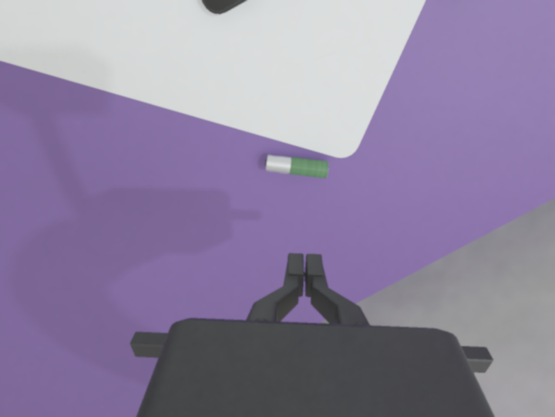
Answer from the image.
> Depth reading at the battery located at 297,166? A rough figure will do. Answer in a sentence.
The distance from the camera to the battery located at 297,166 is 25 cm.
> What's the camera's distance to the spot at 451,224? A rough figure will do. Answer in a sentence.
Measured from the camera, the spot at 451,224 is 29 cm away.
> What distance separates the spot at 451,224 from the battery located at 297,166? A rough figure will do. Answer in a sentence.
As the crow flies, the spot at 451,224 to the battery located at 297,166 is 16 cm.
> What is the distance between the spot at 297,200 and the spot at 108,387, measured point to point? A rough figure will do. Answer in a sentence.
Measured in 3D, the distance from the spot at 297,200 to the spot at 108,387 is 44 cm.
